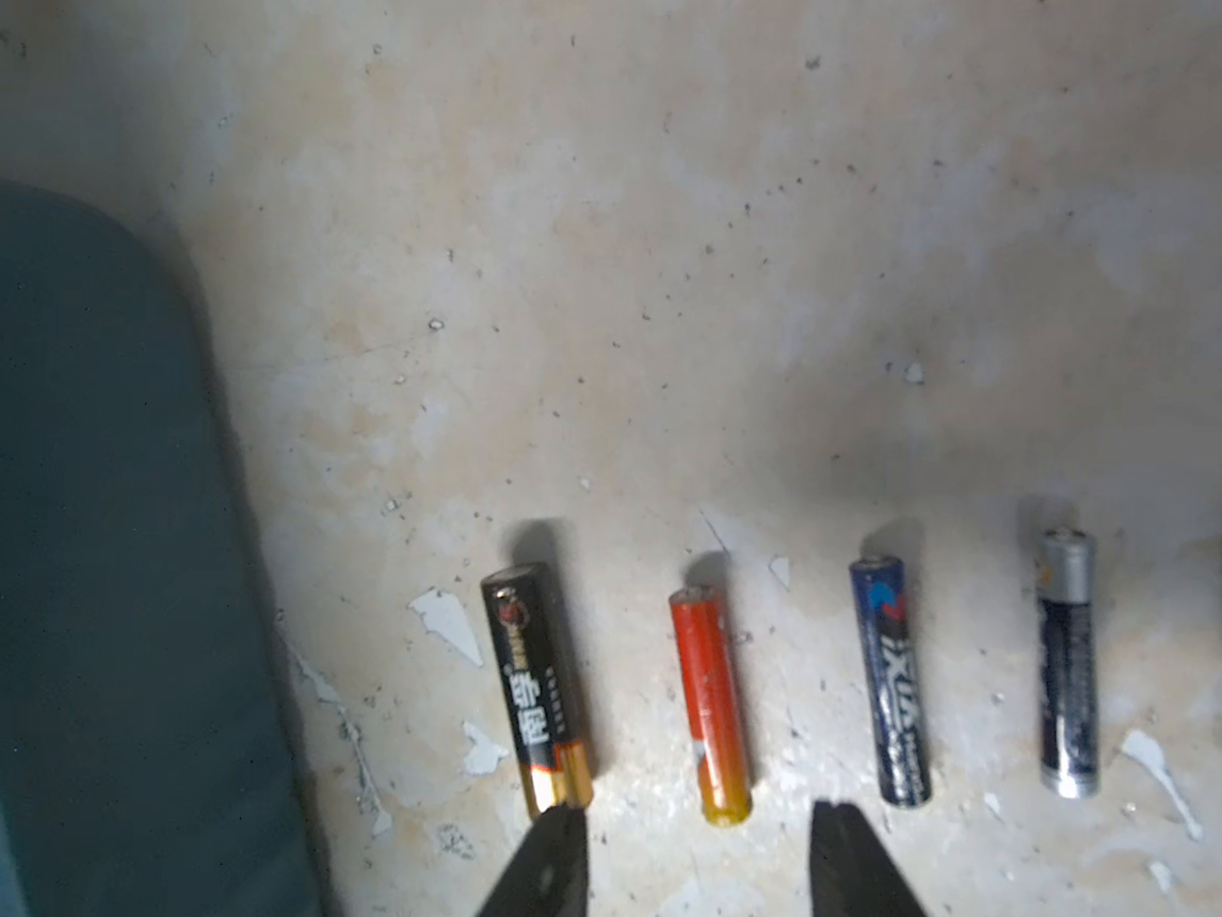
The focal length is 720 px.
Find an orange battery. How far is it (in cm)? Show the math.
Position in the image: (697, 605)
Edges: (694, 587), (731, 825)
Size in the image = sqrt((731 - 694)^2 + (825 - 587)^2) = 241 px
True size: about 4.4 cm
Distance = focal length * true size / size in the image = 720 * 4.4 / 241 = 13.1 cm
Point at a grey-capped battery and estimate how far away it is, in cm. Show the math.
Position in the image: (1067, 698)
Edges: (1064, 528), (1070, 797)
Size in the image = sqrt((1070 - 1064)^2 + (797 - 528)^2) = 269 px
True size: about 4.4 cm
Distance = focal length * true size / size in the image = 720 * 4.4 / 269 = 11.8 cm
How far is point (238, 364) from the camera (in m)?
0.17
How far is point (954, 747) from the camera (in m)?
0.14
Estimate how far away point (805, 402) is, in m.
0.14
